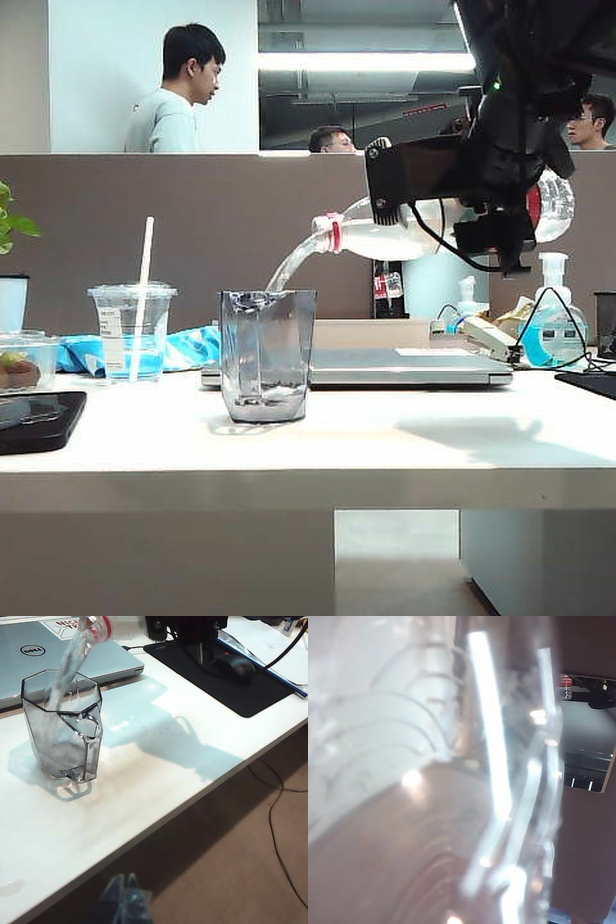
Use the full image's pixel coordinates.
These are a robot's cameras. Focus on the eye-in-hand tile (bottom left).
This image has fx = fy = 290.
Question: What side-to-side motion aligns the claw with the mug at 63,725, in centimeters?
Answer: The sideways correction needed to align the end effector with the mug at 63,725 is 8.0 cm left.

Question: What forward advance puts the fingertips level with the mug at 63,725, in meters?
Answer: Along the tool axis, the mug at 63,725 sits beyond the tool tip by 0.202 m.

